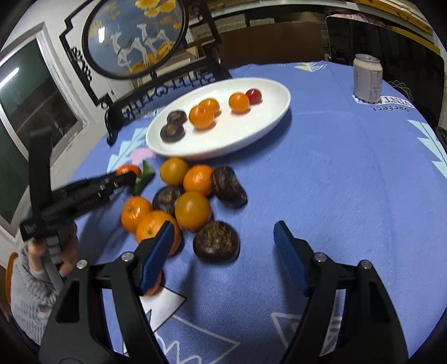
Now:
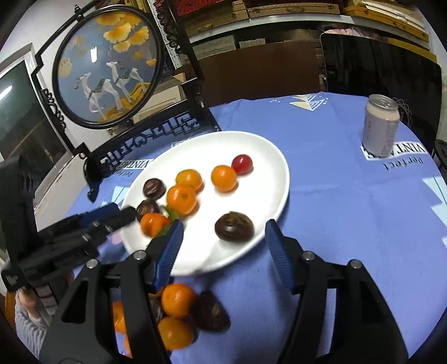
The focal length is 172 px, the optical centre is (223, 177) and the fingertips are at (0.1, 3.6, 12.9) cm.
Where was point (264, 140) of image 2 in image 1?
[271, 82]
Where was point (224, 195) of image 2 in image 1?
[238, 116]
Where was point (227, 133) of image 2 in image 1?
[241, 80]
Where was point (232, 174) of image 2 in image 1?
[245, 99]
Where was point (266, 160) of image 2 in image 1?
[273, 93]
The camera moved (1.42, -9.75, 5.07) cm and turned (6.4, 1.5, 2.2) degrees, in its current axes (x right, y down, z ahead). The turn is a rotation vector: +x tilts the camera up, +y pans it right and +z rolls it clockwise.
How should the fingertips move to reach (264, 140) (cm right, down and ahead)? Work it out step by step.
Match in image 1: (271, 82)
Lens distortion: too large to triangulate
Depth ≈ 25.4 cm
Right of the camera ≈ 6.2 cm
Down from the camera ≈ -5.7 cm
Offset = (right, down, depth) − fingertips = (6.2, -5.7, 25.4) − (0.1, 3.6, 12.9) = (6.1, -9.3, 12.5) cm
Between the fingers? no
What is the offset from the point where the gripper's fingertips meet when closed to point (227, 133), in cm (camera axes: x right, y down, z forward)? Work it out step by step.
Match in image 1: (241, 80)
Lens distortion: too large to triangulate
Depth ≈ 30.5 cm
Right of the camera ≈ 0.8 cm
Down from the camera ≈ -8.1 cm
Offset = (right, down, depth) − fingertips = (0.8, -8.1, 30.5) − (0.1, 3.6, 12.9) = (0.7, -11.7, 17.6) cm
Between the fingers? no
